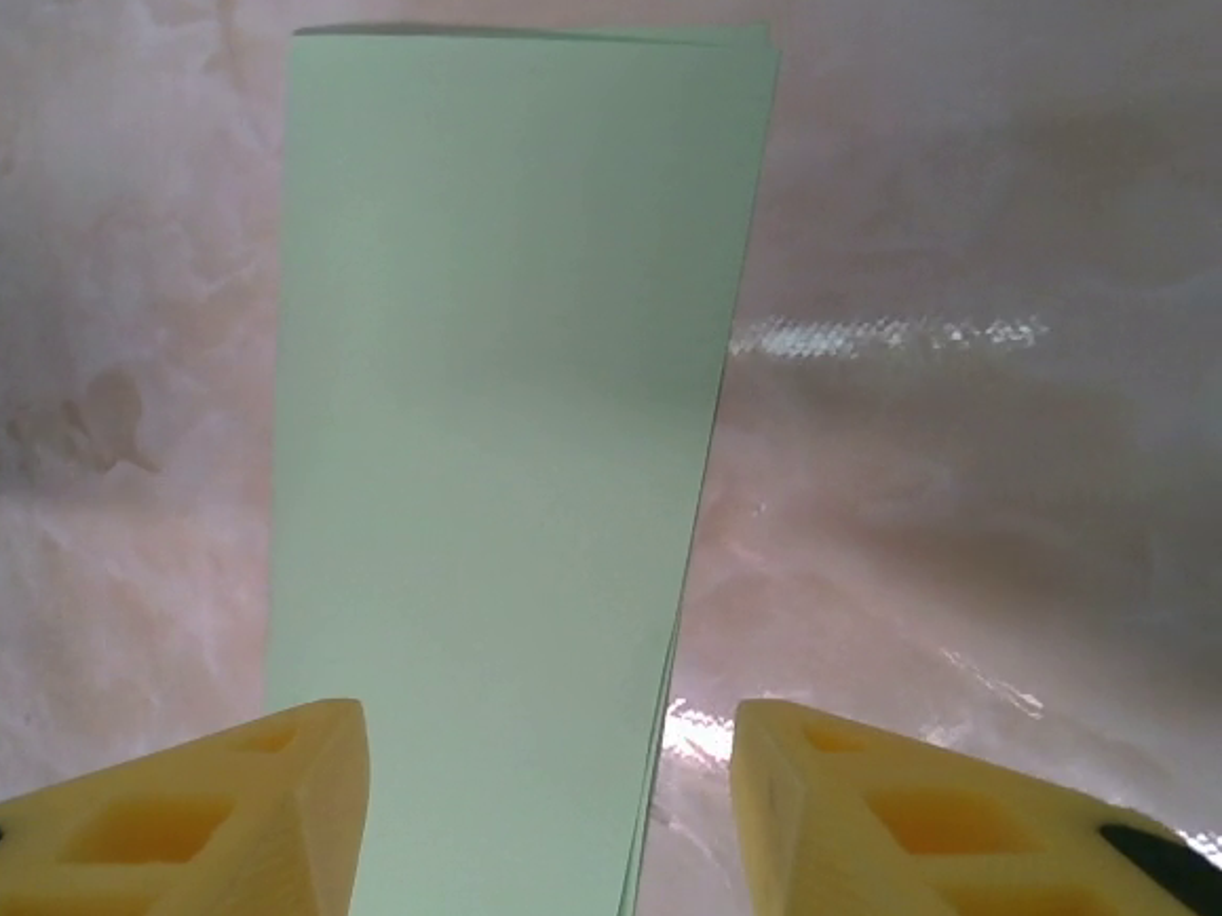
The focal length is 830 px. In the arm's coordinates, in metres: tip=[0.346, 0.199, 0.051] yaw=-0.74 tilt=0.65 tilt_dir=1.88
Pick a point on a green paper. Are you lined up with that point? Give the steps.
Green paper: at (520, 205)
Where the gripper would land if lowered vertically: (704, 618)
Gap right in the picture ≈ -0.032 m
Gap up in the picture ≈ 0.065 m
Picture right, in the arm's axes = (cos(yaw), sin(yaw)) = (cos(-0.74), sin(-0.74)) = (0.738, -0.674)
Picture up, in the arm's axes = (-sin(yaw), cos(yaw)) = (0.674, 0.738)
Move = gap right · picture right + gap up · picture up = -0.032 · (0.738, -0.674) + 0.065 · (0.674, 0.738) = (0.020, 0.070) m
New position = tip + move = (0.346, 0.199) + (0.020, 0.070) = (0.366, 0.269) m
Length of the move = √(0.020² + 0.070²) = 0.073 m
Lined up (within 0.02 m)? 0.073 ≥ 0.02, so no
